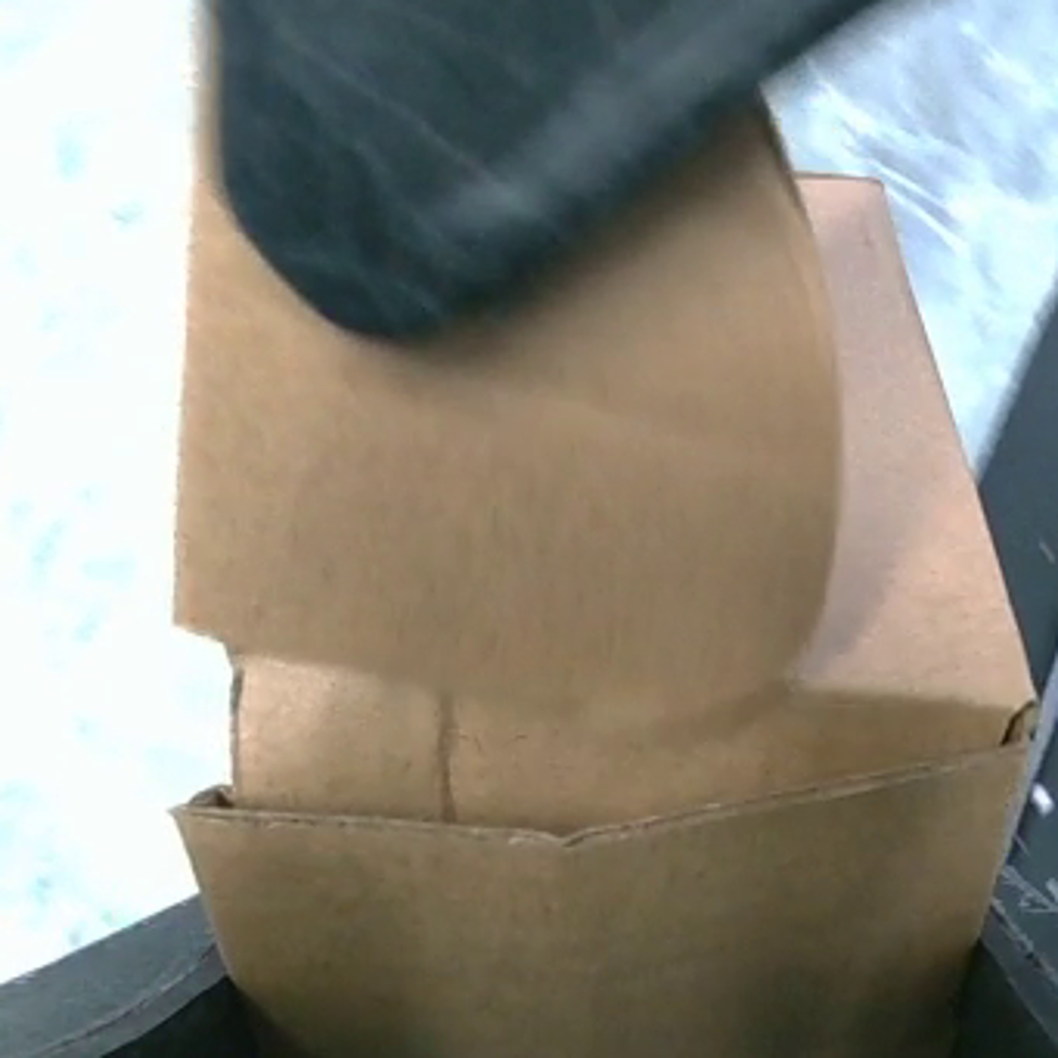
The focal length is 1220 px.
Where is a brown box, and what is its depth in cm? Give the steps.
Position in the image: (600, 991)
Endpoints: (215, 929), (1028, 679)
Span in the image = sqrt((1028 - 215)^2 + (929 - 679)^2) = 851 px
Actual span: about 6.2 cm
Depth = focal length * actual span / span in the image = 1220 * 6.2 / 851 = 8.9 cm
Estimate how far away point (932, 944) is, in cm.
9.8
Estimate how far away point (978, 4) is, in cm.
33.0
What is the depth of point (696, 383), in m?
0.069
